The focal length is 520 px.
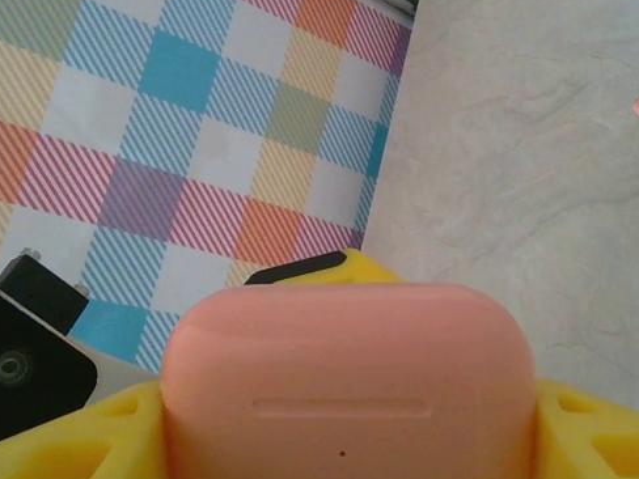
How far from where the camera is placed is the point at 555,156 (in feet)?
1.53

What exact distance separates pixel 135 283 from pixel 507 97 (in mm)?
491

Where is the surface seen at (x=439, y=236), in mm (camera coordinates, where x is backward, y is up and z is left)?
(-586, 4, -138)

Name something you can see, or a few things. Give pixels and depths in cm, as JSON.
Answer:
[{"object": "pink case", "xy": [347, 393], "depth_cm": 7.4}]

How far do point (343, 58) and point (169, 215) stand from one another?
355 millimetres

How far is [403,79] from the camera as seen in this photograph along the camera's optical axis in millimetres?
740

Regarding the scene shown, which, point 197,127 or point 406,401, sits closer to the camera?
point 406,401

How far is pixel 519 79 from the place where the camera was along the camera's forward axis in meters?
0.53

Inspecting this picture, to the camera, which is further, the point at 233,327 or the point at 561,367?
the point at 561,367

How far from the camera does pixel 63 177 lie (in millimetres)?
612

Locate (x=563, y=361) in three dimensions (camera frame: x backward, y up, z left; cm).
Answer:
(-41.1, -9.9, -19.8)

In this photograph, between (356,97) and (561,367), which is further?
(356,97)

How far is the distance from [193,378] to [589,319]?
400mm

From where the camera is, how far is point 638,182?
15.34 inches

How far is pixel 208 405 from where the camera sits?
7.7 cm

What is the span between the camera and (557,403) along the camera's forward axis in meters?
0.08

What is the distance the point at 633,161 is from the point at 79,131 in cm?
58.5

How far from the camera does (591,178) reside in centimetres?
42.7
